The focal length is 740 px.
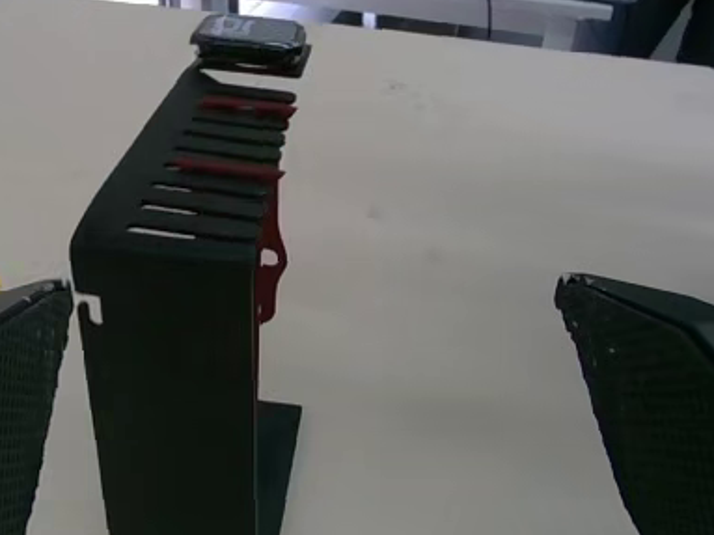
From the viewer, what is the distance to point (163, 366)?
0.179 meters

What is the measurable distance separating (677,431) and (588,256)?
409 mm

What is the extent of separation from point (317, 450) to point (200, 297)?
187 millimetres

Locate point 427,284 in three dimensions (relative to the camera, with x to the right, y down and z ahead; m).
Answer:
(0.040, 0.010, 0.440)

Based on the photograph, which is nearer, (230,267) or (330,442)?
(230,267)

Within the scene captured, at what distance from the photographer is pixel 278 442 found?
33.1 centimetres

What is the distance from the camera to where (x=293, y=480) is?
0.323m

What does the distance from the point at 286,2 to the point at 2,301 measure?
109.1cm

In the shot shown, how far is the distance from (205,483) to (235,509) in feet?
0.046

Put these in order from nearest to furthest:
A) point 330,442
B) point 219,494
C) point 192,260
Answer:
1. point 192,260
2. point 219,494
3. point 330,442

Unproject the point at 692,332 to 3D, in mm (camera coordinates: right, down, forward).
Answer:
(34, 7, 80)

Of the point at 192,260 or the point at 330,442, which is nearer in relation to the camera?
the point at 192,260

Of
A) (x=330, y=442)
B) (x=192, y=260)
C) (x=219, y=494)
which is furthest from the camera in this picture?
(x=330, y=442)

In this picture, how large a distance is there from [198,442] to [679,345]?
0.143 meters

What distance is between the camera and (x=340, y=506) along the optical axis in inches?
12.38

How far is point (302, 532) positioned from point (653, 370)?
0.796ft

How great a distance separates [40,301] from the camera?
9.0cm

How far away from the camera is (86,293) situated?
0.167 metres

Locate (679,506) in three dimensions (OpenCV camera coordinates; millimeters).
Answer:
(34, 25, 83)

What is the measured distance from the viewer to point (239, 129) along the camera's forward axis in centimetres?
20.6

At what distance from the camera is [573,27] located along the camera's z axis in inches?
38.49

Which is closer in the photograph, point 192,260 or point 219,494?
point 192,260

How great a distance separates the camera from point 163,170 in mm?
186
